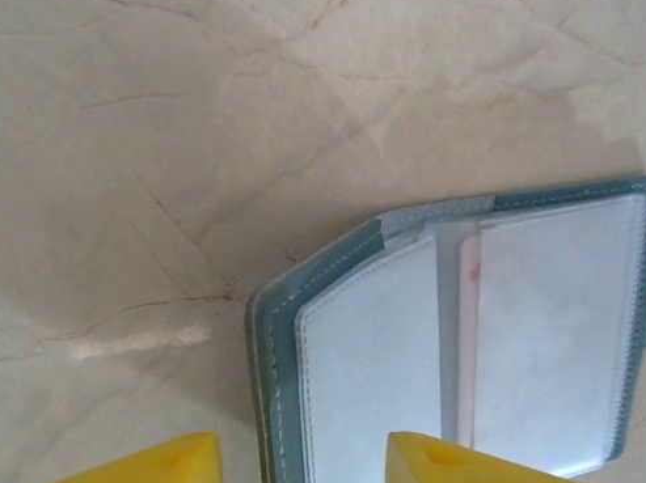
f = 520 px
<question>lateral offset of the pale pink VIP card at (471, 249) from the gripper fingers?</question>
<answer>right by 4.6 centimetres</answer>
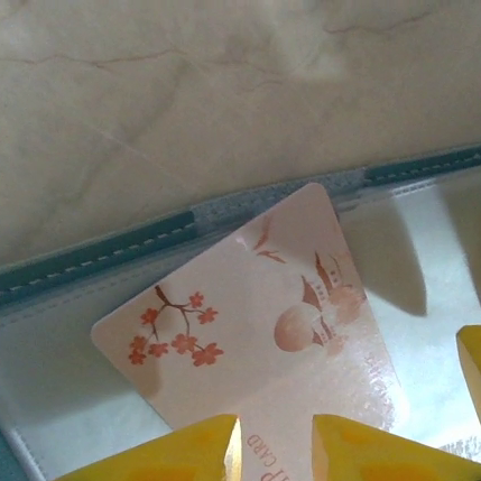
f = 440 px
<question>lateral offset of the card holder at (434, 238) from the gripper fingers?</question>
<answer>right by 4.1 centimetres</answer>
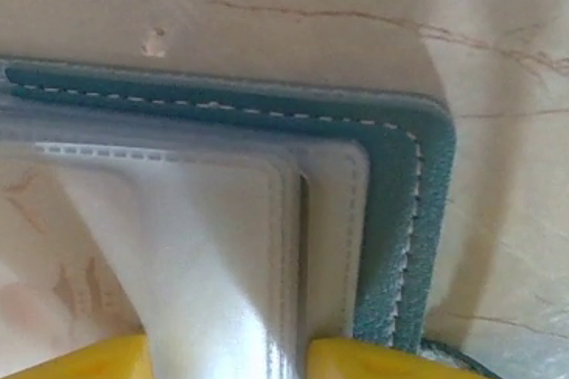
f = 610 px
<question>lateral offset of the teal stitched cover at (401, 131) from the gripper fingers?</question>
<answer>right by 1.9 centimetres</answer>
